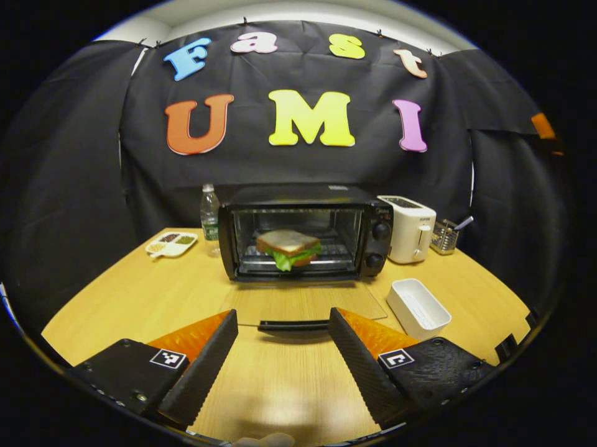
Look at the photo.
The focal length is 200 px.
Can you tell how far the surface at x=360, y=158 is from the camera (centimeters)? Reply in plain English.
In camera coordinates, the surface at x=360, y=158 has a depth of 71.7cm.

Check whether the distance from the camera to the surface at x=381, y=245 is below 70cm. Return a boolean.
true

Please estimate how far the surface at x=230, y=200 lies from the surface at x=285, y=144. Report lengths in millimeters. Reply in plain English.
The estimated distance from the surface at x=285, y=144 to the surface at x=230, y=200 is 447mm.

